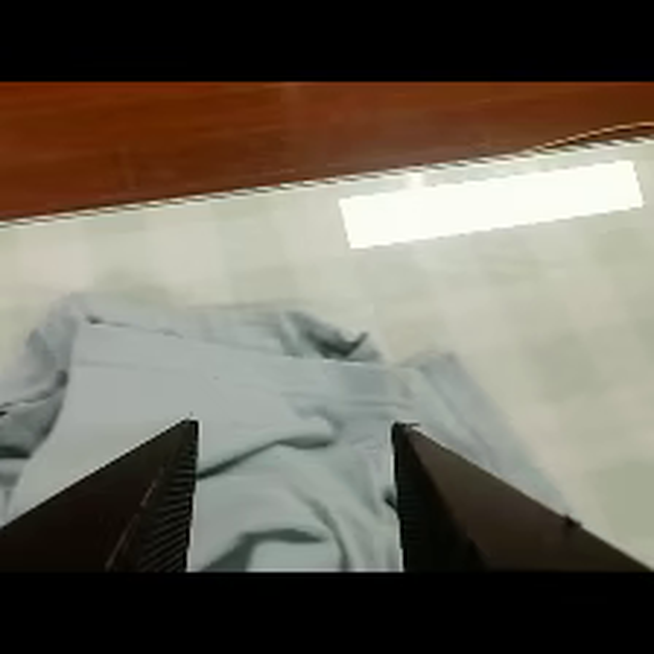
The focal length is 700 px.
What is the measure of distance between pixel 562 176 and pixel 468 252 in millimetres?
99

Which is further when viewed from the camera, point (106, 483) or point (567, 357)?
point (567, 357)

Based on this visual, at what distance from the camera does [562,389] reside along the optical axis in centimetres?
40.3

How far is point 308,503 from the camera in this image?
357 millimetres

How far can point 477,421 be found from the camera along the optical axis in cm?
38.8

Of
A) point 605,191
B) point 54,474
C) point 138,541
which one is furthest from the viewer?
point 605,191

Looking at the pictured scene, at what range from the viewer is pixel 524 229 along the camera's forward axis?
0.455 metres

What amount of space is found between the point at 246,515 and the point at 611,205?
319mm

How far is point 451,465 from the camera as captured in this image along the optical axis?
94 millimetres

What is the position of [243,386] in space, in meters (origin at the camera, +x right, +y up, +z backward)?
(-0.033, -0.026, -0.382)

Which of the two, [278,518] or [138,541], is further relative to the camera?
[278,518]

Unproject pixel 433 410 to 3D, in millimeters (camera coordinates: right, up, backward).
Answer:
(71, -40, -389)

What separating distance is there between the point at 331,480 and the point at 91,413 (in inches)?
5.08

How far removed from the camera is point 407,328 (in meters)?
0.411

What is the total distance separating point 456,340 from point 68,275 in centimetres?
22.9

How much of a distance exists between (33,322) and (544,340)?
296 mm

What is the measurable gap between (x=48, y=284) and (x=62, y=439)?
0.323 feet

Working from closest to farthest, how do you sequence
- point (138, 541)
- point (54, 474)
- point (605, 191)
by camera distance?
1. point (138, 541)
2. point (54, 474)
3. point (605, 191)

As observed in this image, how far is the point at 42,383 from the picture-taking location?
1.223 ft

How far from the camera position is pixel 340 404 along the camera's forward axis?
0.382 meters

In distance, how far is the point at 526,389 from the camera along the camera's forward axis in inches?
15.76

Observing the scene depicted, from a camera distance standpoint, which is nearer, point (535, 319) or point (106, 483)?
point (106, 483)

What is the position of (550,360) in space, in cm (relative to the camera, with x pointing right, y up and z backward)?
(14.4, -1.3, -41.1)
